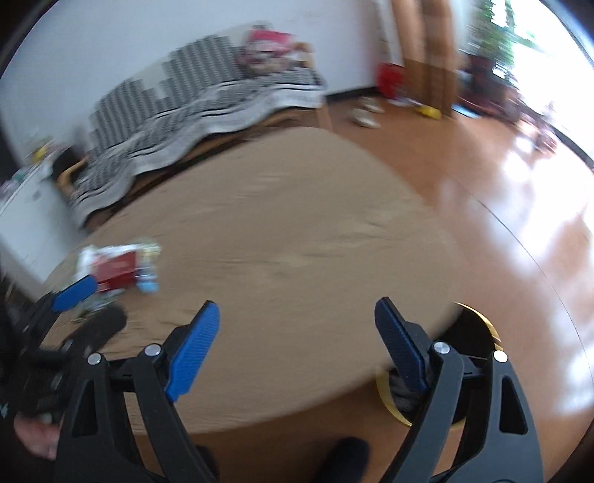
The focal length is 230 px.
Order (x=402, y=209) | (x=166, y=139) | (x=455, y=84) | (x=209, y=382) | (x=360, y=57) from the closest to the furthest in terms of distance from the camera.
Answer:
1. (x=209, y=382)
2. (x=402, y=209)
3. (x=166, y=139)
4. (x=455, y=84)
5. (x=360, y=57)

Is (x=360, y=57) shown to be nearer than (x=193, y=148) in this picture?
No

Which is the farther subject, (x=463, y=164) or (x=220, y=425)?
(x=463, y=164)

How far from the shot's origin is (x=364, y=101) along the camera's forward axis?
161.0cm

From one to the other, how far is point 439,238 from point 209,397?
0.32m

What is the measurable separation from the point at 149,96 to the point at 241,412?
1788mm

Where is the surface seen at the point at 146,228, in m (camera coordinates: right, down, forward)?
(-0.317, -0.034, 0.396)

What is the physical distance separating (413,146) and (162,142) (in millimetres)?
1392

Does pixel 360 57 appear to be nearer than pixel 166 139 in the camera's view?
No

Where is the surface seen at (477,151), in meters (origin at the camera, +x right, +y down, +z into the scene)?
(1.146, -0.596, 1.033)

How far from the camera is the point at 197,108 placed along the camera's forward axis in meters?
0.92

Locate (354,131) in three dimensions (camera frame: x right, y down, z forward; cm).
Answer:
(37.5, -76.7, 137.4)

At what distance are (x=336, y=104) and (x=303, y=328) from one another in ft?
6.81

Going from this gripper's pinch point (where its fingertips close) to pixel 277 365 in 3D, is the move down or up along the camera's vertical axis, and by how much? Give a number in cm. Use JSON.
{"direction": "down", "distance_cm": 7.9}

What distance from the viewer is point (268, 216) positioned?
32.5 centimetres

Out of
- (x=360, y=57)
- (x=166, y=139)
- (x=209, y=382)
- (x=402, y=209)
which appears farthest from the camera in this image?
(x=360, y=57)

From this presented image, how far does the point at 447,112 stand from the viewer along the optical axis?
1.32m

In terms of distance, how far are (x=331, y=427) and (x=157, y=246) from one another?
23.93 inches

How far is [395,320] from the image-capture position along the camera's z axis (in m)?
0.09

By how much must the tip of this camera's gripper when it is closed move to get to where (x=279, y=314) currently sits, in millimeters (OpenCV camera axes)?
(-21, 36, 100)

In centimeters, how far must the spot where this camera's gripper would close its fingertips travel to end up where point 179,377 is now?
8.0

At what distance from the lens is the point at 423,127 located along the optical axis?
1283 millimetres

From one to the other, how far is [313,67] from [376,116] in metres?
0.71

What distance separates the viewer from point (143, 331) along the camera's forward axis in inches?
9.64

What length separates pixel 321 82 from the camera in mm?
1023

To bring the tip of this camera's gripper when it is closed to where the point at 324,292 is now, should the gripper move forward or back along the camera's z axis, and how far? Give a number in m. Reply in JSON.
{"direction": "forward", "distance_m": 0.104}

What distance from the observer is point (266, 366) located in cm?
19.7
